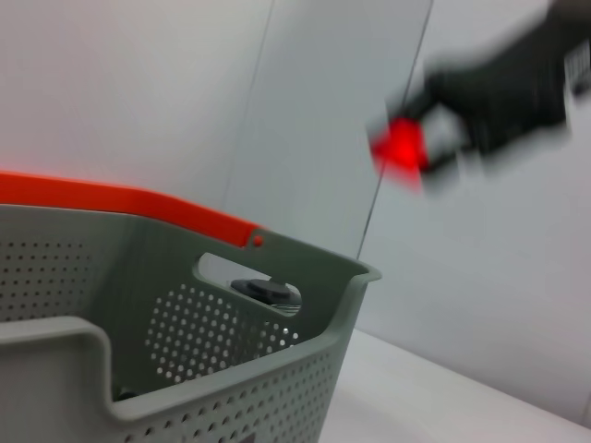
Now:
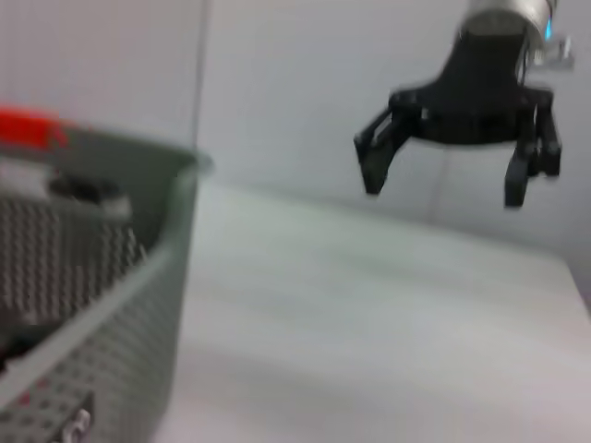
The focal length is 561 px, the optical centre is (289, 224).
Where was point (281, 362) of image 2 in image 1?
out of view
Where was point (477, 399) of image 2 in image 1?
out of view
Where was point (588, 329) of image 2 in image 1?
out of view
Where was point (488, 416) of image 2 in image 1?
out of view
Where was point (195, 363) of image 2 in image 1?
out of view
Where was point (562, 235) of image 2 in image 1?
out of view
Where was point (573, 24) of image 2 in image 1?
out of view
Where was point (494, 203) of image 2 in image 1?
out of view
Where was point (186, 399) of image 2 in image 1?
out of view
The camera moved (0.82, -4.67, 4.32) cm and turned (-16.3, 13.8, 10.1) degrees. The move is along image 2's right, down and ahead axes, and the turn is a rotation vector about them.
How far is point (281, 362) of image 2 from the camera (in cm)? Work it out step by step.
Same point in image 1: out of view, so can't triangulate
Depth by eye: about 48.8 cm
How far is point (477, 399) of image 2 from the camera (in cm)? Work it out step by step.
Same point in image 1: out of view, so can't triangulate
Depth by eye: about 48.0 cm
